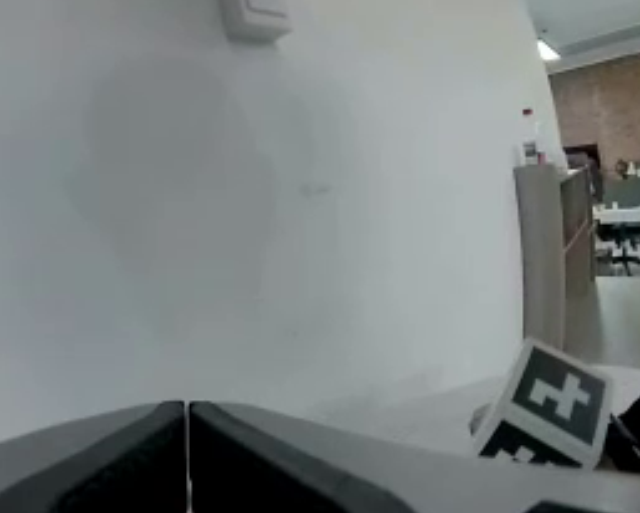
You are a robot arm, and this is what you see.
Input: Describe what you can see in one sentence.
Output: Dark gripper jaws are at the bottom of the view in front of a plain white wall, with a block bearing black-and-white markers at the lower right and a cabinet and an office-like room beyond it.
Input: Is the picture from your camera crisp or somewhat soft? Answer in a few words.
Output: Somewhat soft and blurry.
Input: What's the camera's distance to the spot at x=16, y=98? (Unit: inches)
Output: Depth: 10.1 in.
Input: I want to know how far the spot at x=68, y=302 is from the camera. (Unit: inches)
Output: 12.2 in from the camera.
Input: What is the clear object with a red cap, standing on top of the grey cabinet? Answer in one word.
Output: Bottle
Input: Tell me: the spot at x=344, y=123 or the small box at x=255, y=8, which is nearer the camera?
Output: Looks like the small box at x=255, y=8.
